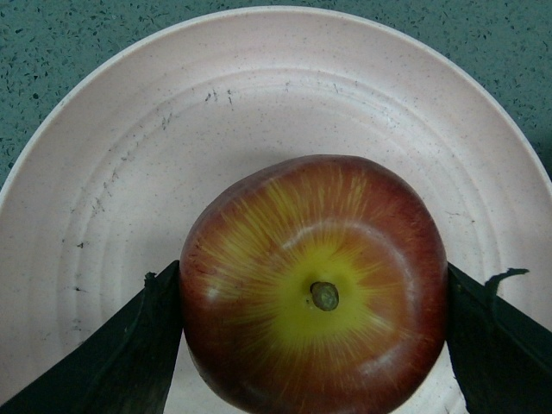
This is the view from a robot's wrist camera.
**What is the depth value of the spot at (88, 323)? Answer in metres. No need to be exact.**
Approx. 0.14 metres

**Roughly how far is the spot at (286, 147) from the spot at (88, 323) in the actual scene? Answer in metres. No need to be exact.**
Approx. 0.11 metres

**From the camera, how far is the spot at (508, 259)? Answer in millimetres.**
Approx. 149 millimetres

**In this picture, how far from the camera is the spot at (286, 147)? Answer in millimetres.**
Approx. 158 millimetres

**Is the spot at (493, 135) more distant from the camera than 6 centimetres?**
Yes

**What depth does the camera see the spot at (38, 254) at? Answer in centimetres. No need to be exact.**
Approx. 13 centimetres

